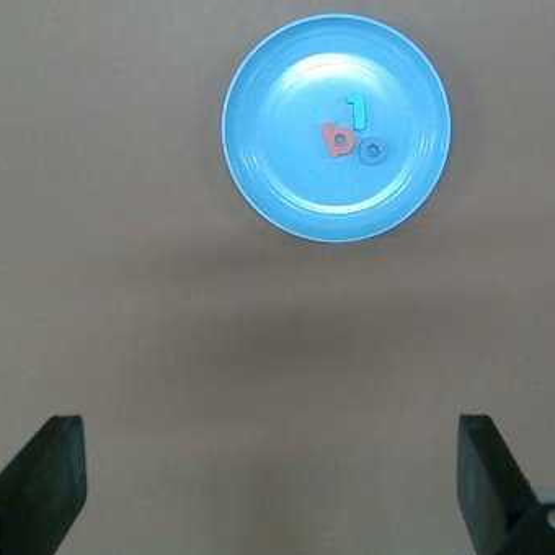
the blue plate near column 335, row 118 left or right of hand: right
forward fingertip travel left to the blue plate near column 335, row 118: 0.408 metres
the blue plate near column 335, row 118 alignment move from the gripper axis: right by 0.029 metres and up by 0.090 metres
